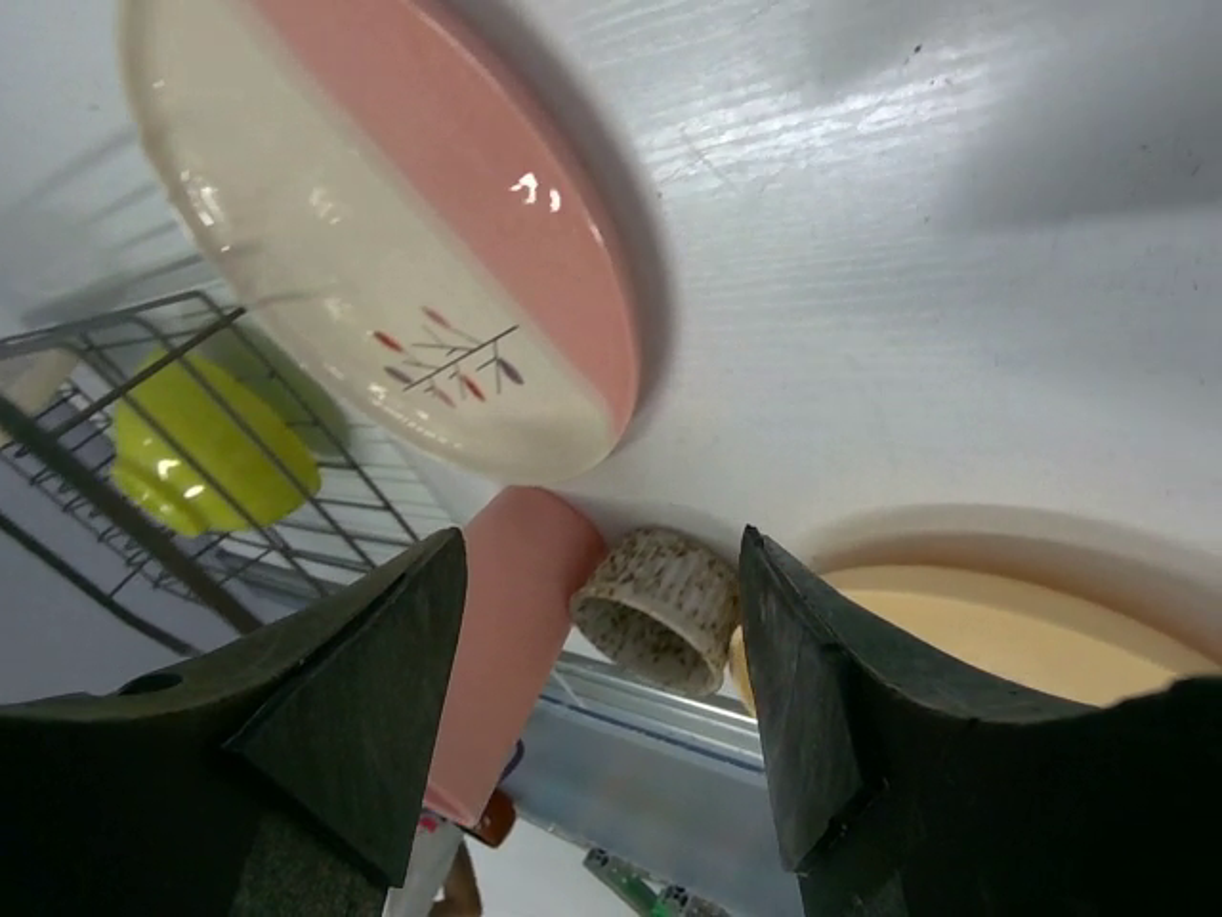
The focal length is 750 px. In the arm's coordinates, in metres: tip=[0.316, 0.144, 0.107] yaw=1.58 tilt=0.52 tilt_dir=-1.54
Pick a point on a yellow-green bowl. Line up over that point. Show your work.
Yellow-green bowl: pixel (159, 469)
Spot straight below the gripper: (782, 289)
Error right in the image ≈ -0.261 m
Error up in the image ≈ -0.152 m
Image right, in the arm's axes = (cos(yaw), sin(yaw)) = (cos(1.58), sin(1.58)) = (-0.009, 1.000)
Image up, in the arm's axes = (-sin(yaw), cos(yaw)) = (-1.000, -0.009)
Move = error right × image right + error up × image up = -0.261 × (-0.009, 1.000) + (-0.152) × (-1.000, -0.009) = (0.154, -0.260) m
Target = tip + move = (0.316, 0.144) + (0.154, -0.260) = (0.470, -0.116) m
Distance to move = √(0.154² + (-0.260)²) = 0.302 m
Lined up before the move (within 0.02 m)? 0.302 ≥ 0.02, so no
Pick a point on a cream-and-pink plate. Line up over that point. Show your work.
Cream-and-pink plate: pixel (401, 218)
Spot straight below the gripper: (782, 289)
Error right in the image ≈ -0.135 m
Error up in the image ≈ -0.020 m (measured parallel to the ground, though from here the point appears above the landing spot)
Image right, in the arm's axes = (cos(yaw), sin(yaw)) = (cos(1.58), sin(1.58)) = (-0.009, 1.000)
Image up, in the arm's axes = (-sin(yaw), cos(yaw)) = (-1.000, -0.009)
Move = error right × image right + error up × image up = -0.135 × (-0.009, 1.000) + (-0.020) × (-1.000, -0.009) = (0.021, -0.135) m
Target = tip + move = (0.316, 0.144) + (0.021, -0.135) = (0.337, 0.009) m
Distance to move = √(0.021² + (-0.135)²) = 0.137 m
Lined up before the move (within 0.02 m)? 0.137 ≥ 0.02, so no
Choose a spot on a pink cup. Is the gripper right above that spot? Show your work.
Pink cup: pixel (531, 549)
Spot straight below the gripper: (782, 289)
Error right in the image ≈ -0.080 m
Error up in the image ≈ -0.152 m
Image right, in the arm's axes = (cos(yaw), sin(yaw)) = (cos(1.58), sin(1.58)) = (-0.009, 1.000)
Image up, in the arm's axes = (-sin(yaw), cos(yaw)) = (-1.000, -0.009)
Move = error right × image right + error up × image up = -0.080 × (-0.009, 1.000) + (-0.152) × (-1.000, -0.009) = (0.153, -0.079) m
Target = tip + move = (0.316, 0.144) + (0.153, -0.079) = (0.469, 0.065) m
Distance to move = √(0.153² + (-0.079)²) = 0.172 m
Lined up (within 0.02 m)? 0.172 ≥ 0.02, so no
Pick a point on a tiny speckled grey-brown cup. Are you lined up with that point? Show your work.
Tiny speckled grey-brown cup: pixel (655, 606)
Spot straight below the gripper: (782, 289)
Error right in the image ≈ -0.016 m
Error up in the image ≈ -0.134 m
Image right, in the arm's axes = (cos(yaw), sin(yaw)) = (cos(1.58), sin(1.58)) = (-0.009, 1.000)
Image up, in the arm's axes = (-sin(yaw), cos(yaw)) = (-1.000, -0.009)
Move = error right × image right + error up × image up = -0.016 × (-0.009, 1.000) + (-0.134) × (-1.000, -0.009) = (0.134, -0.015) m
Target = tip + move = (0.316, 0.144) + (0.134, -0.015) = (0.450, 0.129) m
Distance to move = √(0.134² + (-0.015)²) = 0.135 m
Lined up (within 0.02 m)? 0.135 ≥ 0.02, so no
